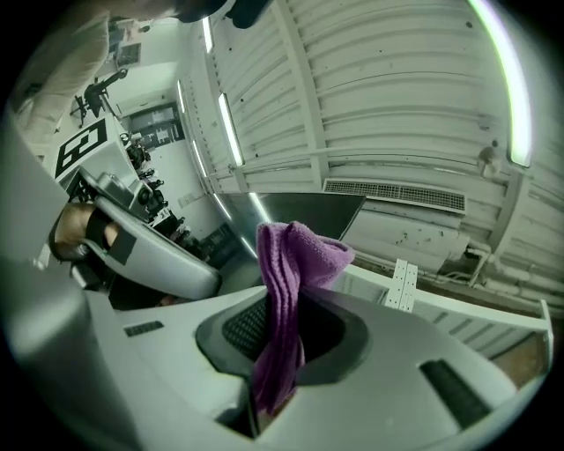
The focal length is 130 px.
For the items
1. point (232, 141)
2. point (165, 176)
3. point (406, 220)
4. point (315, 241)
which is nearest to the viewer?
point (315, 241)

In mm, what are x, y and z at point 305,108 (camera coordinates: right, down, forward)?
(191, -1111, 1056)

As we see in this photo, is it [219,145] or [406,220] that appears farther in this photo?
[219,145]

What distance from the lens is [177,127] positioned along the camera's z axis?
12.385 feet

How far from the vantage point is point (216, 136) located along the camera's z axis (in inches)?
114.21

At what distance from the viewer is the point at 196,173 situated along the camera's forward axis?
4.681m

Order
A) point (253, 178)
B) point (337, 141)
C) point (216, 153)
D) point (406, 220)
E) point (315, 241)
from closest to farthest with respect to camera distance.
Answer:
point (315, 241) → point (406, 220) → point (337, 141) → point (253, 178) → point (216, 153)

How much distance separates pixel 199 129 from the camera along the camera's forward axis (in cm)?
335.3

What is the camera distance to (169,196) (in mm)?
4132

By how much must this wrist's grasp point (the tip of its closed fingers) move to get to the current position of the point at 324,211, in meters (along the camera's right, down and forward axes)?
(0.076, -0.072, 0.123)

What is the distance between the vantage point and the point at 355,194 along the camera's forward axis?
109.9cm

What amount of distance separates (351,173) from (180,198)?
19.203ft

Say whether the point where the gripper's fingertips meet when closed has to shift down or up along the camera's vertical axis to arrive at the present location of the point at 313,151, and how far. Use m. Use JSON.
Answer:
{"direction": "up", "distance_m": 0.773}

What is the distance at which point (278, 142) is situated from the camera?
5.779ft

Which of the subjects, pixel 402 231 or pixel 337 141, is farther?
pixel 337 141

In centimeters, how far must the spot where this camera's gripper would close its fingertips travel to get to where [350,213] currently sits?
16.1

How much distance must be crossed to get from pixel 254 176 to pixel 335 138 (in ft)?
5.910

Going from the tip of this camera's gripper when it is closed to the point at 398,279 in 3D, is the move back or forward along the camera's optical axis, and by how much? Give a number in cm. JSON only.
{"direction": "forward", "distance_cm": 31.8}

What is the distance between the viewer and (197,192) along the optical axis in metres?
4.902

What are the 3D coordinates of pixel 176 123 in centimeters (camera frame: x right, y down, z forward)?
(-439.4, -398.3, 369.3)

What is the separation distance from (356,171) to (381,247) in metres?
0.810

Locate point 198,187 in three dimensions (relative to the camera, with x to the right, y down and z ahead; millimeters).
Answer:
(-3636, -1475, 4880)

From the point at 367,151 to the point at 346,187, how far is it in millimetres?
421

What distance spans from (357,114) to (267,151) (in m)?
1.426

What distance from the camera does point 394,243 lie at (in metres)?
0.975

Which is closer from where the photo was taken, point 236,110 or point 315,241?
point 315,241

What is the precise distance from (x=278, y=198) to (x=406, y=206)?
1.100 metres
